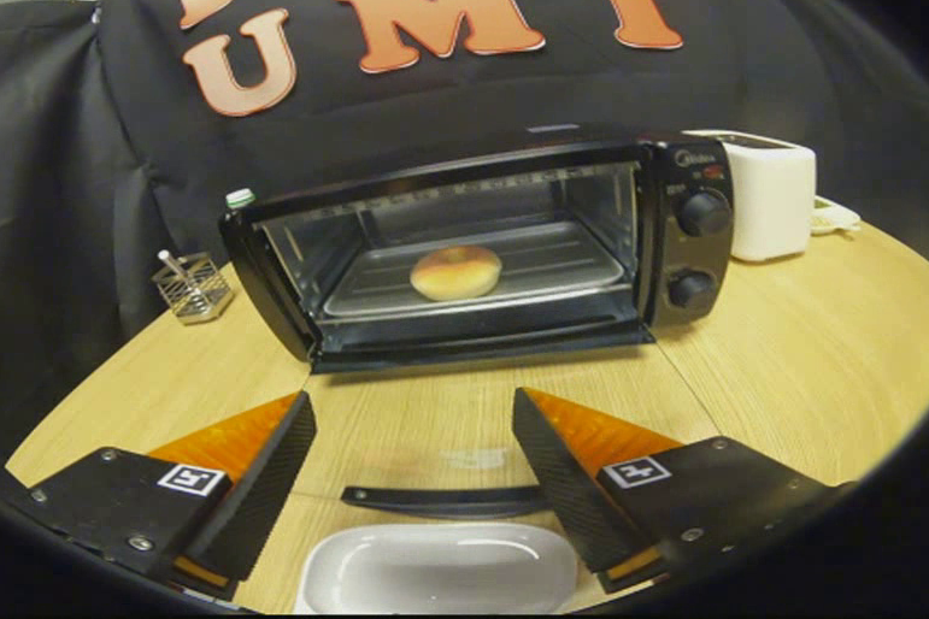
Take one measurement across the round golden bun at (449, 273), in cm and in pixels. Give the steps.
True size ≈ 7.3 cm
Edges: (410, 273), (500, 273)
Size in the image = 500 − 410 = 90 px
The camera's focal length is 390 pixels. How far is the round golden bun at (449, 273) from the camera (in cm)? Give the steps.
Distance = focal length × true size ÷ size in the image = 390 × 7.3 ÷ 90 = 31.6 cm
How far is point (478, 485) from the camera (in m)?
0.208
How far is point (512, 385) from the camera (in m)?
0.289
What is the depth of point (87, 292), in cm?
73.2
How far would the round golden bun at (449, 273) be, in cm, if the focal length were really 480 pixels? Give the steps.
Distance = focal length × true size ÷ size in the image = 480 × 7.3 ÷ 90 = 38.9 cm
